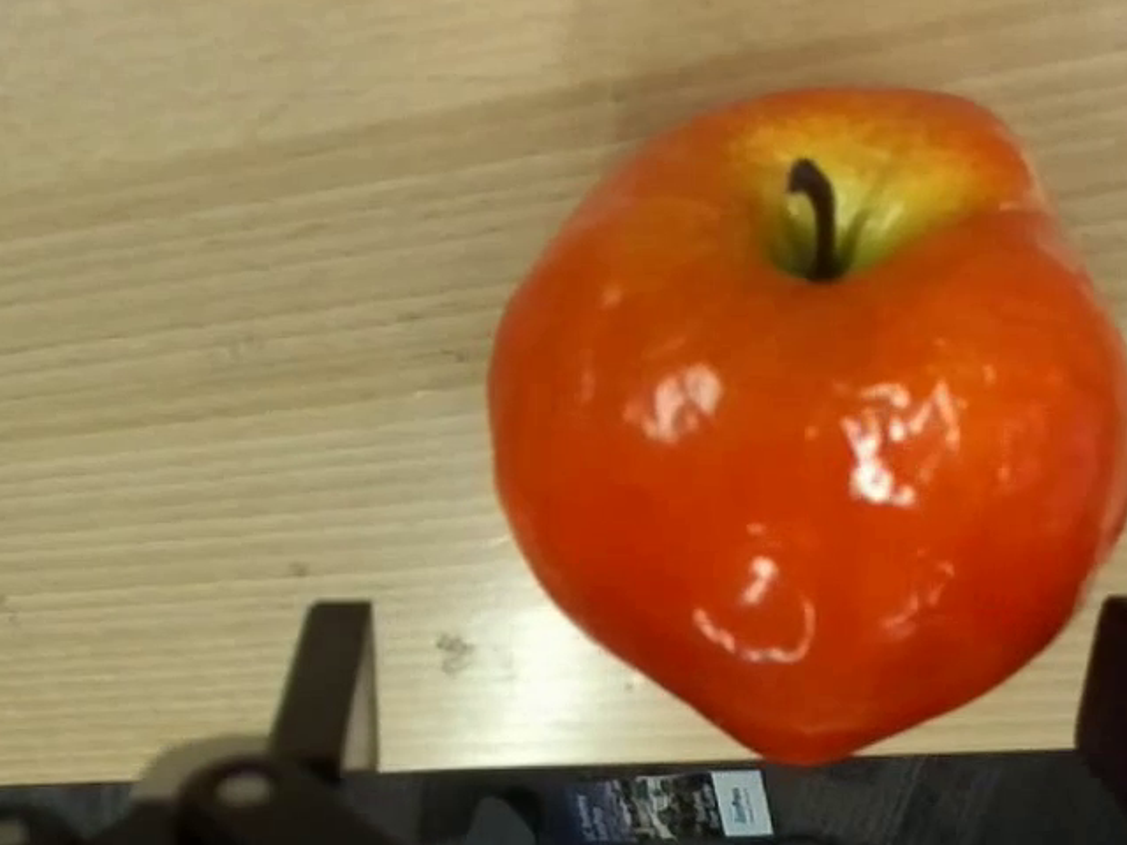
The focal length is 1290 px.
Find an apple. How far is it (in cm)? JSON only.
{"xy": [816, 404], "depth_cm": 13.4}
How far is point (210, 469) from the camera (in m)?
0.240
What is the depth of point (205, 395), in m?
0.232
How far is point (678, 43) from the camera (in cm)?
18.6
